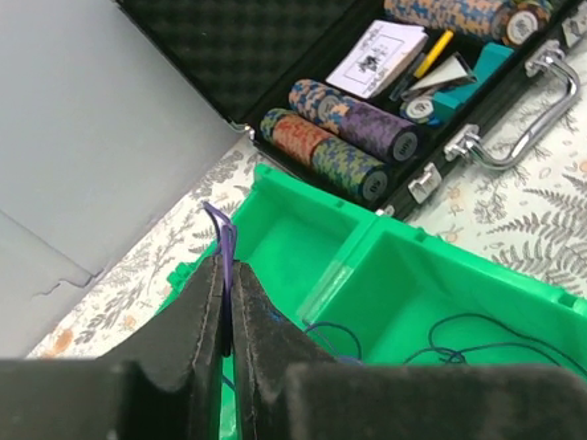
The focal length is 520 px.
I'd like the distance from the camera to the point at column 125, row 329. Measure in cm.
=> 55.2 centimeters
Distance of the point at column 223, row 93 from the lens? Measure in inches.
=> 22.0 inches
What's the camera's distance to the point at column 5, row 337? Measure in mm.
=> 602 millimeters
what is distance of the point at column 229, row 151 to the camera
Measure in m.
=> 0.634 meters
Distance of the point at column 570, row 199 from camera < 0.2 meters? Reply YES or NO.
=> NO
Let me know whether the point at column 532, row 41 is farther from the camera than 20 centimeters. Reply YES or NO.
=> YES
